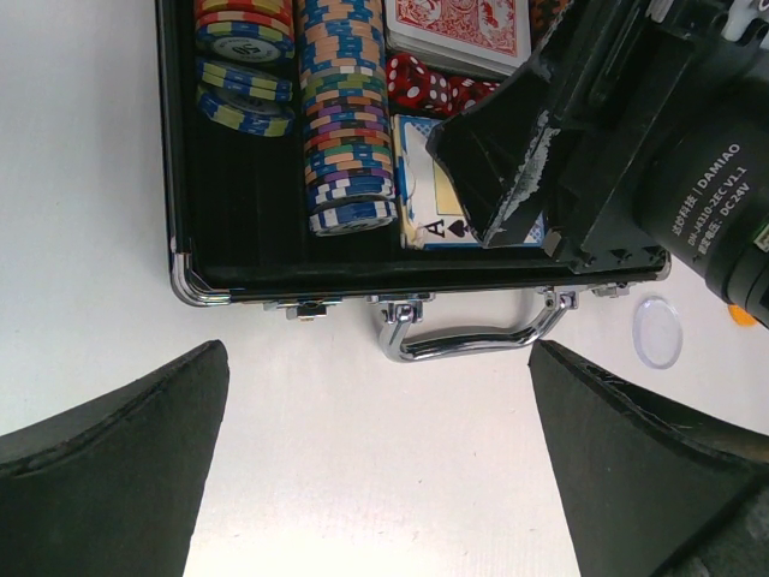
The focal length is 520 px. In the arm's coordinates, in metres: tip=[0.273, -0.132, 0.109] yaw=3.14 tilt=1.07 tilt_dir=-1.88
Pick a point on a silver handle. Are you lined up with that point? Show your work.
Silver handle: at (429, 348)
Where the gripper would land, going straight down: (272, 351)
Error right in the image ≈ 0.082 m
Error up in the image ≈ 0.001 m
Image right, in the arm's axes = (cos(yaw), sin(yaw)) = (cos(3.14), sin(3.14)) = (-1.000, 0.002)
Image up, in the arm's axes = (-sin(yaw), cos(yaw)) = (-0.002, -1.000)
Move = error right × image right + error up × image up = 0.082 × (-1.000, 0.002) + 0.001 × (-0.002, -1.000) = (-0.082, -0.001) m
Target = tip + move = (0.273, -0.132) + (-0.082, -0.001) = (0.191, -0.133) m
Length of the move = √((-0.082)² + (-0.001)²) = 0.082 m
Lined up (within 0.02 m)? 0.082 ≥ 0.02, so no
